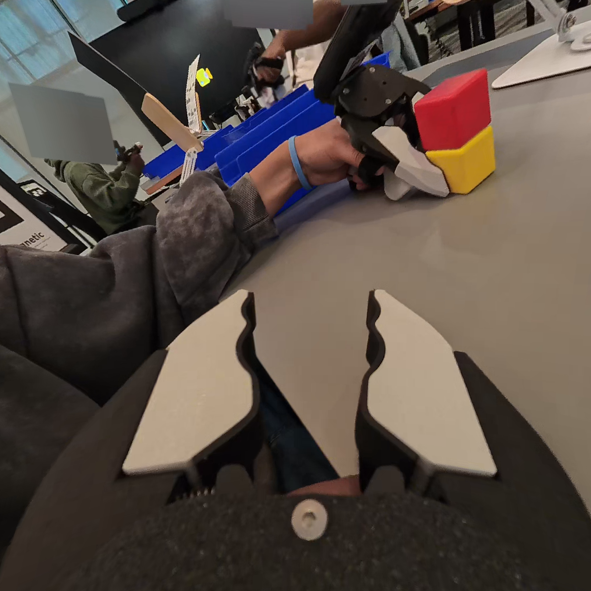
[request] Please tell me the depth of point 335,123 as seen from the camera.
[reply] I'd say 345 millimeters.
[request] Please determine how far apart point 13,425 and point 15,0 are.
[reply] I get 5593 millimeters.
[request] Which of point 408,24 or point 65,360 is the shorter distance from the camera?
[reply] Point 65,360 sits closer.
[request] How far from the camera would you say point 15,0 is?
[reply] About 3708 millimeters from the camera.
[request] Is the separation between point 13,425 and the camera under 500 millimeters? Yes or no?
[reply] yes
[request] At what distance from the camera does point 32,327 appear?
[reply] 303 millimeters.
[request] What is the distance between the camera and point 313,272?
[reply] Around 310 millimeters.
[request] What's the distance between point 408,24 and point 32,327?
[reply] Just about 1917 millimeters.
